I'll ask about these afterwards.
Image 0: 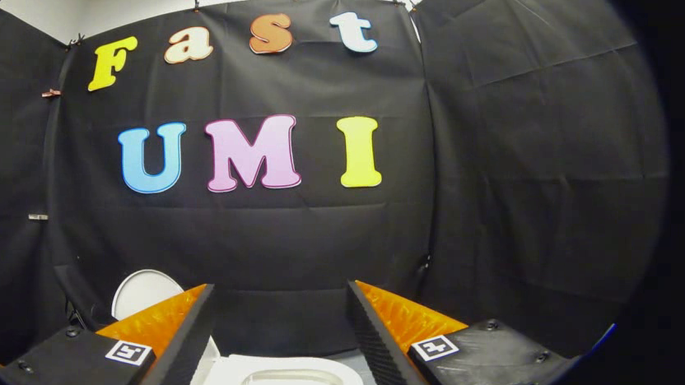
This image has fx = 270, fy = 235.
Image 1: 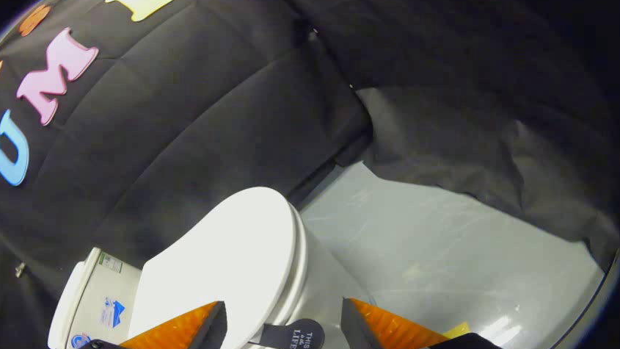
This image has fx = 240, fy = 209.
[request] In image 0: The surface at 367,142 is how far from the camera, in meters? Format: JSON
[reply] {"answer_m": 1.064}
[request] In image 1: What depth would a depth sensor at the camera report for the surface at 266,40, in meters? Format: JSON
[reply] {"answer_m": 0.701}
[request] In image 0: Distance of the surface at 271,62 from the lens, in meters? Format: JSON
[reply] {"answer_m": 0.965}
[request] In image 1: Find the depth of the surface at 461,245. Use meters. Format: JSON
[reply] {"answer_m": 0.573}
